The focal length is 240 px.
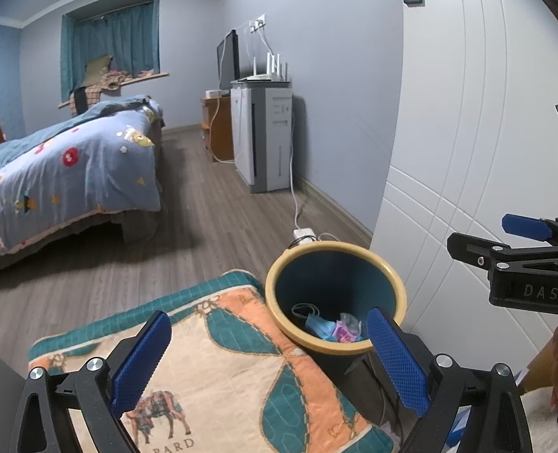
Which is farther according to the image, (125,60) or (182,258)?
(125,60)

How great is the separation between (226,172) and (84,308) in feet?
4.003

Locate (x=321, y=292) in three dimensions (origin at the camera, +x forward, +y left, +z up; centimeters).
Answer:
(56.1, -10.3, -15.6)

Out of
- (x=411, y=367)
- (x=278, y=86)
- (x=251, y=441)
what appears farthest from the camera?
(x=278, y=86)

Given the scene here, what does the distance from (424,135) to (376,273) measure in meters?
0.316

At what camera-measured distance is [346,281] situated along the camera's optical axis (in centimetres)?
54.2

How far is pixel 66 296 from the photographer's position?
64.9cm

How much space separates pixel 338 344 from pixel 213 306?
217 millimetres

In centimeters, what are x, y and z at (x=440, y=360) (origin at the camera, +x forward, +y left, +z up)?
(6.3, -5.8, -4.6)

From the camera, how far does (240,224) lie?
1.073m

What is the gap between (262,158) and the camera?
1236 millimetres

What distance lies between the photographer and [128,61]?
253.8cm

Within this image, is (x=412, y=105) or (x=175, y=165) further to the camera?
(x=175, y=165)

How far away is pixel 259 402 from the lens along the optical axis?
0.872 ft

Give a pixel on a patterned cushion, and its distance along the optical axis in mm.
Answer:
(227, 382), 293 mm

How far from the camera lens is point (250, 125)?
1121mm

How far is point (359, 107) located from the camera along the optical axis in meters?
0.787

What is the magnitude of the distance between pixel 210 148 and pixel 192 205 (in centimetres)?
72.0
